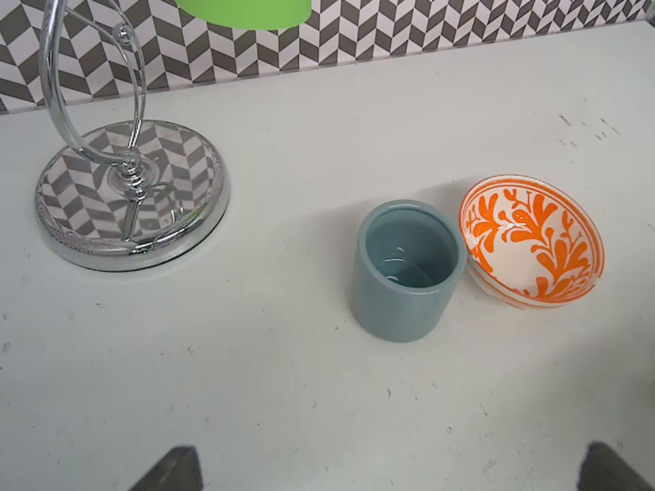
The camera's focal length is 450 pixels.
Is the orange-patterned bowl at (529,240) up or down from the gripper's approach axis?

down

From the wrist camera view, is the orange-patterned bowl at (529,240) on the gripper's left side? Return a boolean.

false

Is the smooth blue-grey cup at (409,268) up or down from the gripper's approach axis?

down

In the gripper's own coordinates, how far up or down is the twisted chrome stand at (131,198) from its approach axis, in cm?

down: 7.8 cm

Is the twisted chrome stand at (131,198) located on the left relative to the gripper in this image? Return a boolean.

true

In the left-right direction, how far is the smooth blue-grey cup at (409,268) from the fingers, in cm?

right: 3.4 cm

